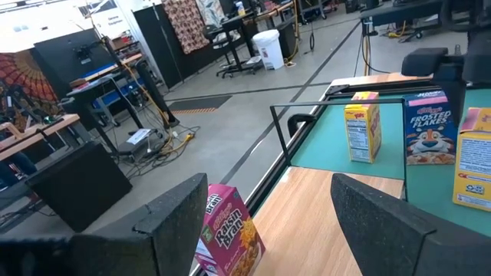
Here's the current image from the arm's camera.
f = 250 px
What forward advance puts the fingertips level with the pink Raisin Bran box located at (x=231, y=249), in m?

0.129 metres

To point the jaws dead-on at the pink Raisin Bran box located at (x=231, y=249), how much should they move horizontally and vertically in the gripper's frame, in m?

left by 0.030 metres and down by 0.161 metres

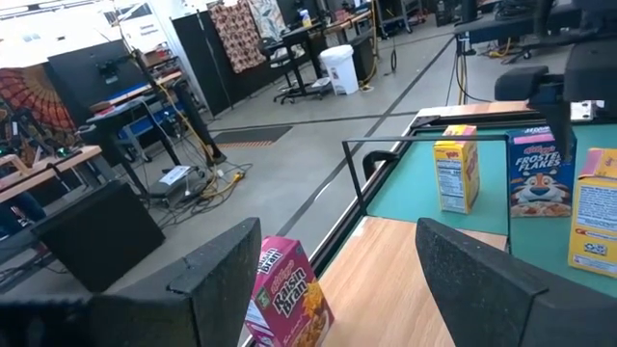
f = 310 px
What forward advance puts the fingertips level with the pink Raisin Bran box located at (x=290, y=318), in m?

0.129 metres

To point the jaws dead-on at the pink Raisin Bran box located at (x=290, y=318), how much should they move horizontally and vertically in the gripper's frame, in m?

left by 0.030 metres and down by 0.166 metres

